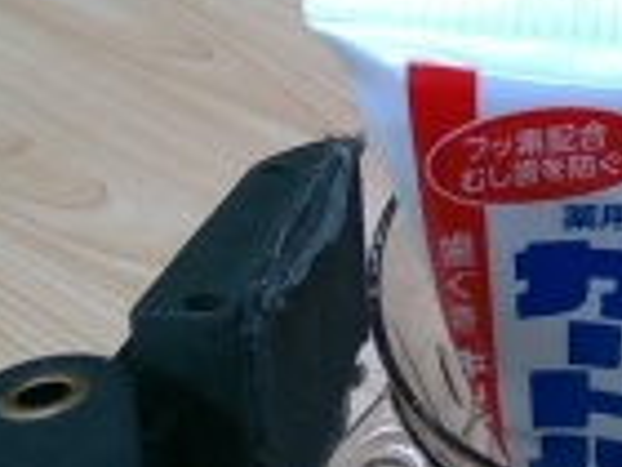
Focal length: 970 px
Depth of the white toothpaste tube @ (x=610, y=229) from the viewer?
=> It's about 103 millimetres away.
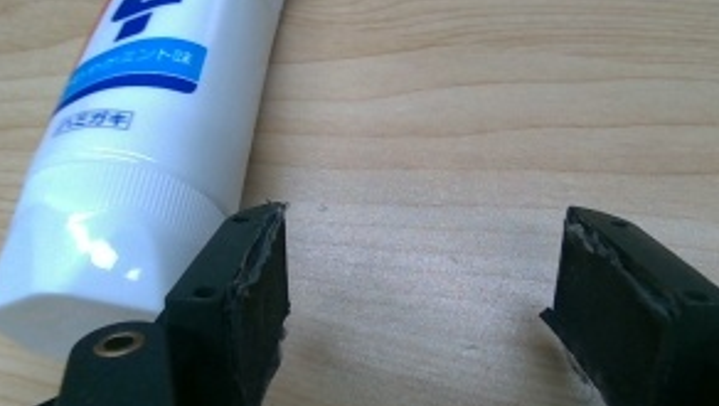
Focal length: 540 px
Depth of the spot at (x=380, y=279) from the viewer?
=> It's about 121 millimetres away.
